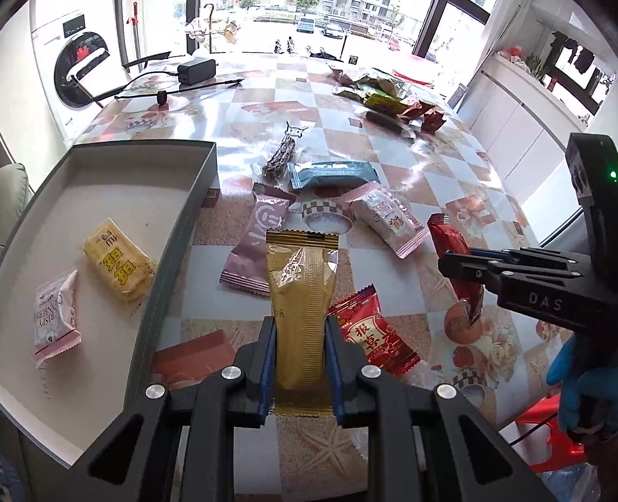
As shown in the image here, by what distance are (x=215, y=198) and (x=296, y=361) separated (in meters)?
0.169

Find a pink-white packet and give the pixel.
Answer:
(54, 313)

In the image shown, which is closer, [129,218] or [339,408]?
[339,408]

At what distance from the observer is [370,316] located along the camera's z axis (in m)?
0.170

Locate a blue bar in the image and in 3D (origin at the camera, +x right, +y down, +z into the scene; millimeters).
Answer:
(329, 173), at (20, -75, 238)

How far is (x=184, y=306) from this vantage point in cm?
16.2

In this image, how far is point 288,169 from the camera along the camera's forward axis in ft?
0.821

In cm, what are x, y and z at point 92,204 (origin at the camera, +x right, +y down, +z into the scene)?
(-22.2, -5.2, 18.6)

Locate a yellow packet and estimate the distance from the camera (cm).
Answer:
[118,266], 14.6 cm

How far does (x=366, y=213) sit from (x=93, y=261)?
0.779 feet

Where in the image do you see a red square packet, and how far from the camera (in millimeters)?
(370, 334), 161 millimeters

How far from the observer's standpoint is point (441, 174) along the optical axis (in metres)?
0.311

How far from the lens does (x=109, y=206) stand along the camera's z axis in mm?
189

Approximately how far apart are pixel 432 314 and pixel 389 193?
0.123m

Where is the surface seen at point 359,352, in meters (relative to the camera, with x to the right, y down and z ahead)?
(0.020, 0.040, 0.094)

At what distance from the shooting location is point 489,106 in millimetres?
1264

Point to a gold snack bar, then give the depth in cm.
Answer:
(298, 293), 12.0 cm

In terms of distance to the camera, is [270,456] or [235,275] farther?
[235,275]

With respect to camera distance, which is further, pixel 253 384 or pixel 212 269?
pixel 212 269

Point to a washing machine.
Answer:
[64,68]

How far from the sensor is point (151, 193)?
0.672ft

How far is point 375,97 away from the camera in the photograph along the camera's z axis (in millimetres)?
338

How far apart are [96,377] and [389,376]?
0.186m
